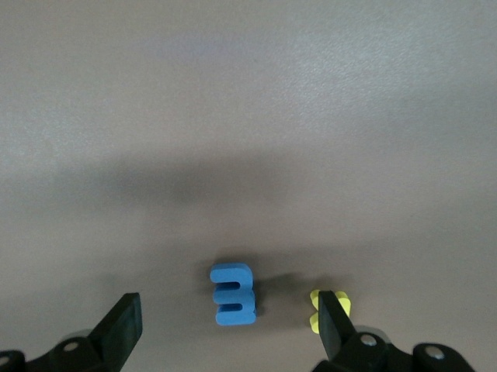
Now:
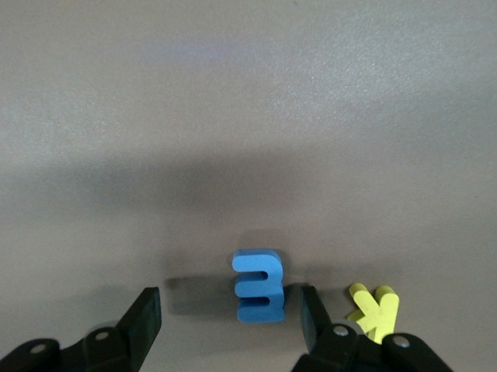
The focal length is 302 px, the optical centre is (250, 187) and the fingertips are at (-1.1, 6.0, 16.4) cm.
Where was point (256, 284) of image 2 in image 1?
[230, 293]
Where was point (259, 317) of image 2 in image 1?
[234, 320]
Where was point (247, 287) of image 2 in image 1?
[223, 296]
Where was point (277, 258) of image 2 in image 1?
[248, 270]
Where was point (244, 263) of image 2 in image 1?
[220, 276]
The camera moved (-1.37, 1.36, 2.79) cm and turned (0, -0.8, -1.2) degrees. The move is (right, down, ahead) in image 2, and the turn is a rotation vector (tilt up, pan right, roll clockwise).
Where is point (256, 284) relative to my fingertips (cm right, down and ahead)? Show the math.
Match in image 1: (230, 293)
Lens distortion: small
Corrected for the turn = (230, 293) rotated by (0, 0.8, 1.2) degrees = (232, 293)
Shift in x = 232 - 256 = -24 px
Pixels from centre = 232 - 250 = -18 px
Depth = (focal length * move right - pixels from centre * move ahead) / shift = (302 * (-1.37) - (-18) * 2.79) / (-24) = (-413.74 - (-50.22)) / (-24) = -363.52 / (-24) = 15.1 cm
Right of the camera = (x - centre x) * depth / focal length = (256 - 250) * 15.1 / 302 = 0.3 cm
Down from the camera = (y - centre y) * depth / focal length = (284 - 187) * 15.1 / 302 = 4.9 cm
From the fingertips = (right, down, depth) - fingertips = (0.3, 4.9, 15.1) - (-1.1, 6.0, 16.4) = (1.4, -1.1, -1.3) cm
Would the fingertips close on that exact spot? maybe
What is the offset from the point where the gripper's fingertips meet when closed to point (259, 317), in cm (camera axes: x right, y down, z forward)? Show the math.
Match in image 1: (234, 320)
Lens distortion: small
Corrected for the turn = (234, 320) rotated by (0, 0.8, 1.2) degrees = (235, 320)
Shift in x = 235 - 259 = -24 px
Pixels from centre = 235 - 250 = -15 px
Depth = (focal length * move right - pixels from centre * move ahead) / shift = (302 * (-1.37) - (-15) * 2.79) / (-24) = (-413.74 - (-41.85)) / (-24) = -371.89 / (-24) = 15.5 cm
Right of the camera = (x - centre x) * depth / focal length = (259 - 250) * 15.5 / 302 = 0.5 cm
Down from the camera = (y - centre y) * depth / focal length = (317 - 187) * 15.5 / 302 = 6.7 cm
From the fingertips = (right, down, depth) - fingertips = (0.5, 6.7, 15.5) - (-1.1, 6.0, 16.4) = (1.6, 0.7, -0.9) cm
Would the fingertips close on that exact spot? yes
